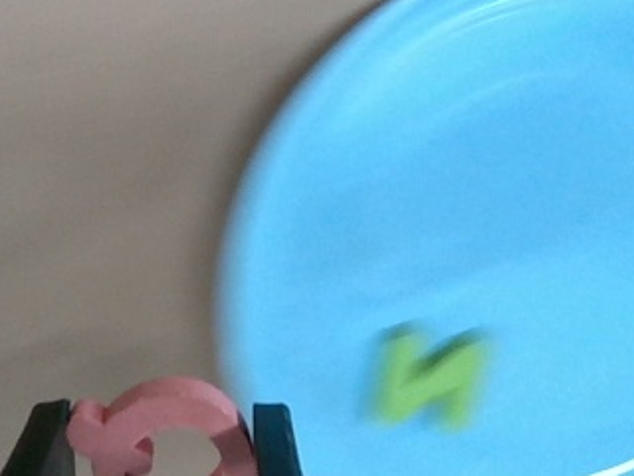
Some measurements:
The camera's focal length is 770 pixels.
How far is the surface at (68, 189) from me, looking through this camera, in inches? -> I'd estimate 8.4 in.
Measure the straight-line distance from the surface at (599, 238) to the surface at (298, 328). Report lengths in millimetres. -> My estimate is 93 mm.
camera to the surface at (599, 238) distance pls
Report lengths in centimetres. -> Approximately 24.2 cm.
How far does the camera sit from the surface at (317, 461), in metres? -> Close to 0.239 m.
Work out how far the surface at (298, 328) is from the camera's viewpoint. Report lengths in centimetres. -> Roughly 23.0 cm from the viewpoint.
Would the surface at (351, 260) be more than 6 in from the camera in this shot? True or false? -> true
